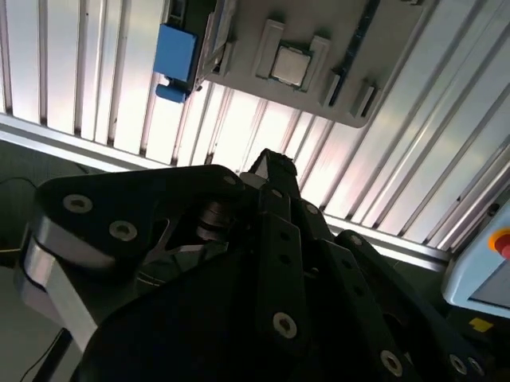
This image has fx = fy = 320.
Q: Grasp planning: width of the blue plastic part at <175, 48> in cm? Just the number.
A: 2.1
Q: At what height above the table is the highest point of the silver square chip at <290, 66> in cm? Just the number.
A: 2.0
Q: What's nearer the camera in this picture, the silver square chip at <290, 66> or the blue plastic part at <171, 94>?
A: blue plastic part
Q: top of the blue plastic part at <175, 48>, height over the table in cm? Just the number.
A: 16.1
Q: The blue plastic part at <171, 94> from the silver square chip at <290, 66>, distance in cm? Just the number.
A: 16.6
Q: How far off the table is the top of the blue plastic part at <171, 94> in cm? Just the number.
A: 16.5
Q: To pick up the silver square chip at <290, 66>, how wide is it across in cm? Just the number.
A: 3.1
